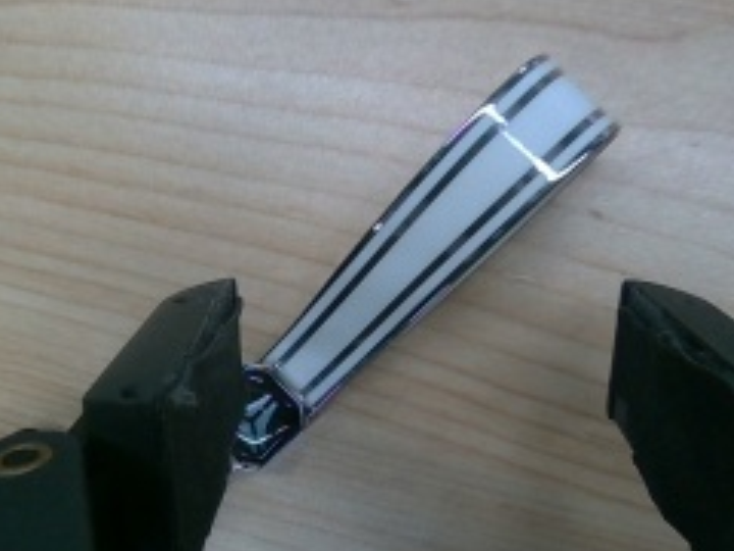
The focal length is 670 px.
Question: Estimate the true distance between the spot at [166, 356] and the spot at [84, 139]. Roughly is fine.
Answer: about 8 cm

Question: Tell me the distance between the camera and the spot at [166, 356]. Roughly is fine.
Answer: about 8 cm

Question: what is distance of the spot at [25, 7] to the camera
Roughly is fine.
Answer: about 14 cm

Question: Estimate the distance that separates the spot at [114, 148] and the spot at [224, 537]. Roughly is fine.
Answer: about 8 cm

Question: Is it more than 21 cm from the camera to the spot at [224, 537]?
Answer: no

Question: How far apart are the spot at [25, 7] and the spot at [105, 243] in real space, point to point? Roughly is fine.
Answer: about 5 cm

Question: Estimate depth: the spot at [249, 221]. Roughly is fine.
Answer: about 13 cm

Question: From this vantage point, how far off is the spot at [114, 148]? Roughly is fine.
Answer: about 14 cm

